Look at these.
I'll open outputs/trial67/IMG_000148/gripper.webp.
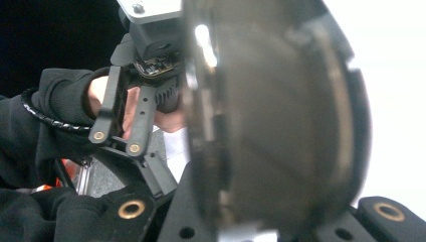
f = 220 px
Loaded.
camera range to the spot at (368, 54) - 11 inches
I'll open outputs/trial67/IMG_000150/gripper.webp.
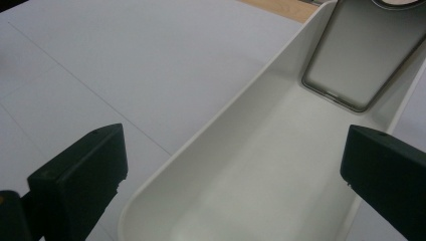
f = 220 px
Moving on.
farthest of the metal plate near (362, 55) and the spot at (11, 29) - the spot at (11, 29)
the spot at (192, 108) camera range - 11 inches
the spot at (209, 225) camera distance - 8 inches
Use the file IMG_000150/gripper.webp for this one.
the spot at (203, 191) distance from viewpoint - 8 inches
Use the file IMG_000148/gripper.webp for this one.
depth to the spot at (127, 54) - 6 inches
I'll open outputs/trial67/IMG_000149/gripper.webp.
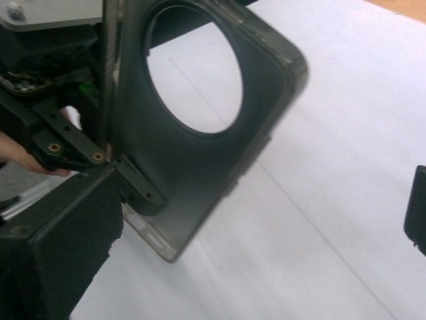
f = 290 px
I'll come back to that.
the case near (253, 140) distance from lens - 4 inches
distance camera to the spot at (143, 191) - 7 inches
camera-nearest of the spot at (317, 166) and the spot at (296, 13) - the spot at (317, 166)
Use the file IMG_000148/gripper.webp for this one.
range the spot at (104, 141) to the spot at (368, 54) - 13 inches
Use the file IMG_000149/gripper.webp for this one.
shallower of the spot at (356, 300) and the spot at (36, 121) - the spot at (36, 121)
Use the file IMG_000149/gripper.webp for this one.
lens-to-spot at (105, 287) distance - 10 inches
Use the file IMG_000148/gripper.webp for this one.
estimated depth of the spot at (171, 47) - 6 inches
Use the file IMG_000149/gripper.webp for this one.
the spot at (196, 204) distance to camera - 6 inches
